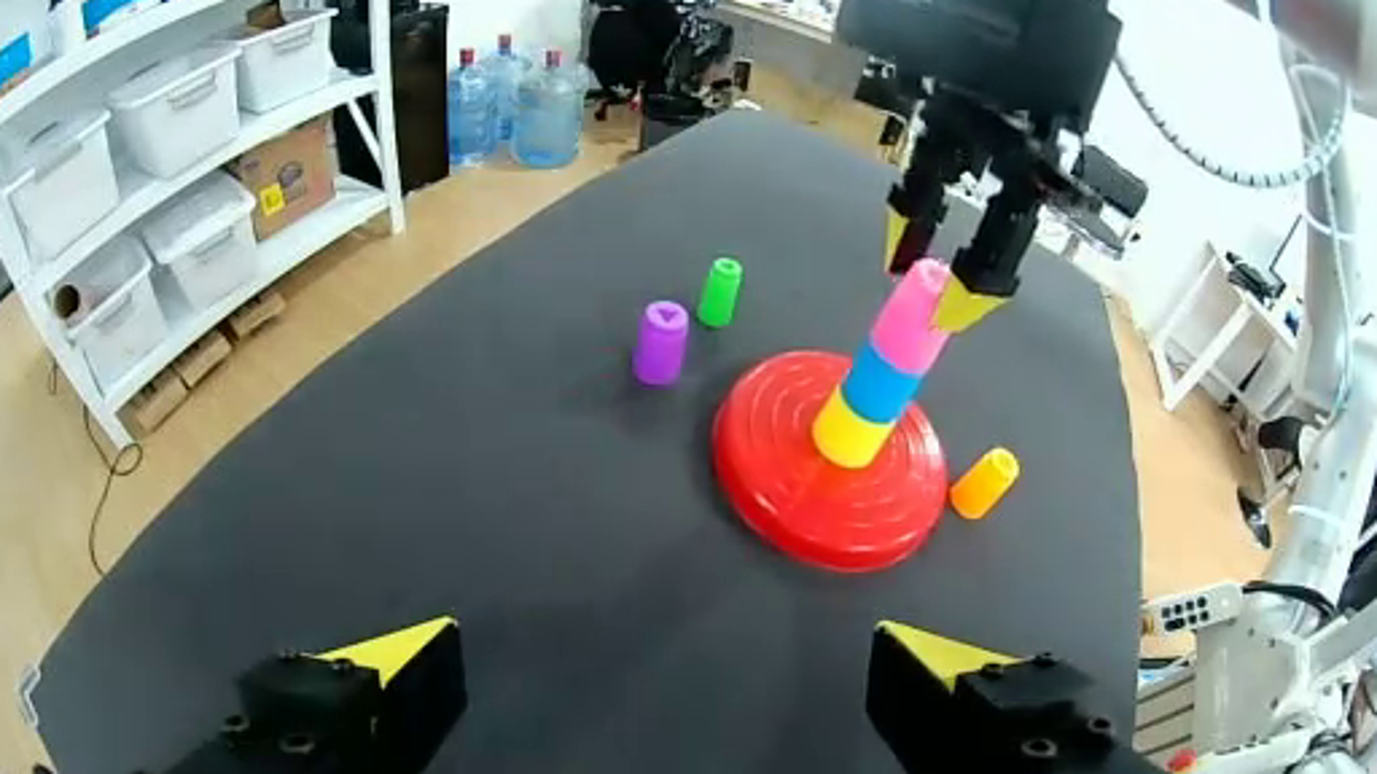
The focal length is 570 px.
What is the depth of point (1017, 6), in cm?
12.9
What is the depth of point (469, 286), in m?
0.450
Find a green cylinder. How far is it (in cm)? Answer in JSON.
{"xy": [719, 302], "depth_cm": 44.6}
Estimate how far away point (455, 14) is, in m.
1.659
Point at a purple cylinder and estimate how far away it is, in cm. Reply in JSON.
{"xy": [657, 358], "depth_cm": 39.4}
